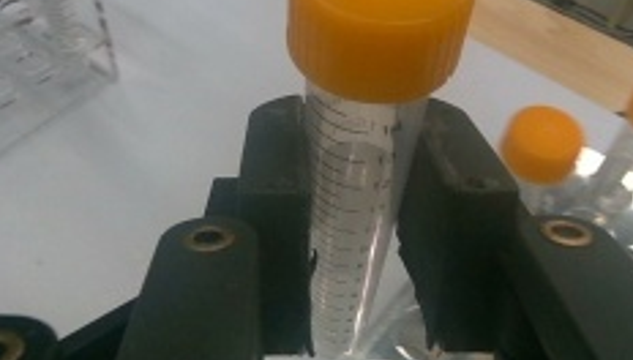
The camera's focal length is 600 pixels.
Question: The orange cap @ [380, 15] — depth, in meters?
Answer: 0.054

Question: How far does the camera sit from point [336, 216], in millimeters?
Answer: 87

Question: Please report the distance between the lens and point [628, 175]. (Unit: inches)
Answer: 7.9

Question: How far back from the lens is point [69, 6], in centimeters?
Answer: 30.2

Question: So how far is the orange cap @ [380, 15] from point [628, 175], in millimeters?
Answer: 179

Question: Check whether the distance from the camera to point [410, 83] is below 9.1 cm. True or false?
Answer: true

